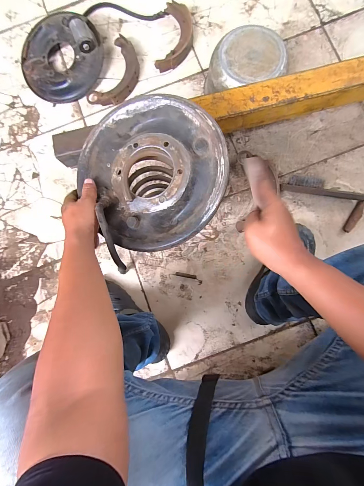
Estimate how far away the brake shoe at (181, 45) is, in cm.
76.5
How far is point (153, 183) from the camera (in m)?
0.393
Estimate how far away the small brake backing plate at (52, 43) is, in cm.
75.1
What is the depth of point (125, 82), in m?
0.749
